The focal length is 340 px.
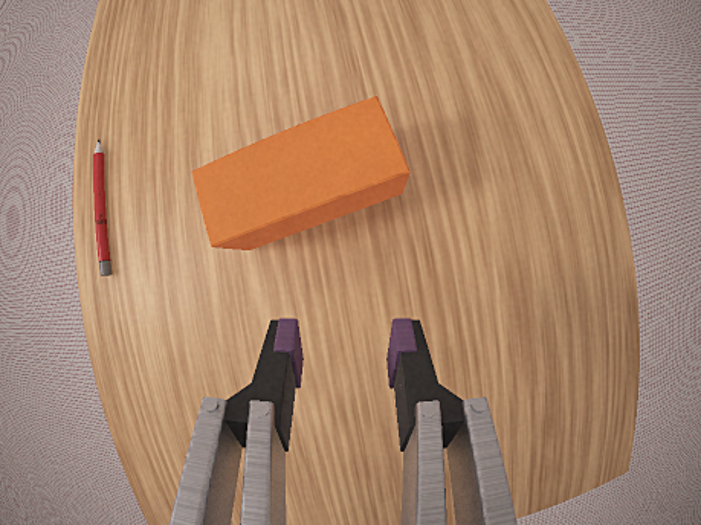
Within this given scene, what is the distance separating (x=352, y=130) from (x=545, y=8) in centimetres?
25.4

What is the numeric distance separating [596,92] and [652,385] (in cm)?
126.1

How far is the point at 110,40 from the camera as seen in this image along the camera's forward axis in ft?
0.86

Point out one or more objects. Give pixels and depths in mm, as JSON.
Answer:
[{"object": "block", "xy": [301, 177], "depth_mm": 180}, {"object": "marker", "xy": [101, 212], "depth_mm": 251}]

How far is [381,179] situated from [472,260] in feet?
0.33

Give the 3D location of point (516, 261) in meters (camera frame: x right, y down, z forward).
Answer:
(0.122, 0.002, 0.233)

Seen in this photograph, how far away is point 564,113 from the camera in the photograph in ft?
0.75

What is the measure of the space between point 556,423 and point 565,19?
1.64 metres

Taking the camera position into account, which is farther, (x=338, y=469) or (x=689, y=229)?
(x=689, y=229)

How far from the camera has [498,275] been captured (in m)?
0.23

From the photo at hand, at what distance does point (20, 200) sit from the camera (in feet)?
4.15

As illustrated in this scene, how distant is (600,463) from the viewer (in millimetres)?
226

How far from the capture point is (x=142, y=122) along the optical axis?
0.26 meters

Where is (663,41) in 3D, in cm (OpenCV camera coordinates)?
(166.3, -105.9, 98.2)

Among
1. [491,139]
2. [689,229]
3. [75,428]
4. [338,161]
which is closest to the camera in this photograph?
[338,161]

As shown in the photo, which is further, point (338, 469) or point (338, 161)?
point (338, 469)

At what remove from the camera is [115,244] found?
0.26 m

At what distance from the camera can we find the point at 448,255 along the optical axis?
237 mm
